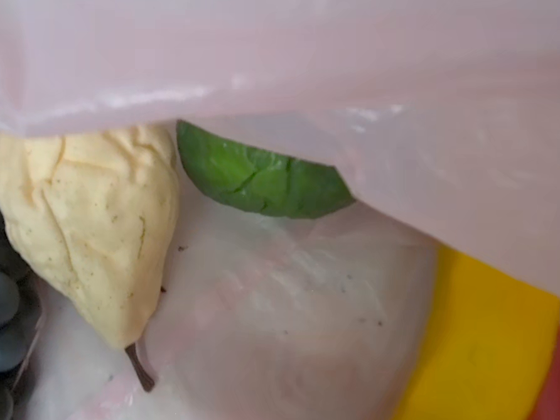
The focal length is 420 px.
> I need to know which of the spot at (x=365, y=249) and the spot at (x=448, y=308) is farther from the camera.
The spot at (x=365, y=249)
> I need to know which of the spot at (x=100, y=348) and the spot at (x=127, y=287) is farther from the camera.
The spot at (x=100, y=348)
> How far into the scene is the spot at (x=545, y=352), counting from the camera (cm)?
12.9 cm
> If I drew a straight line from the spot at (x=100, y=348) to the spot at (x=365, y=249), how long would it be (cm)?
10.8 cm
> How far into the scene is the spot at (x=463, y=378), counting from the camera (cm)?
12.6 cm
